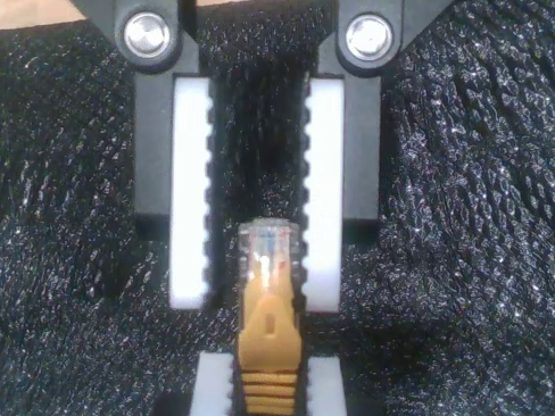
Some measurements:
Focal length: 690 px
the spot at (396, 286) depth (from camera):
0.381 m
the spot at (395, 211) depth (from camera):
0.395 m
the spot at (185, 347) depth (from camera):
0.385 m
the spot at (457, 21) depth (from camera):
0.429 m
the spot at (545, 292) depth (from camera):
0.371 m
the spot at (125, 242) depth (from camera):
0.409 m
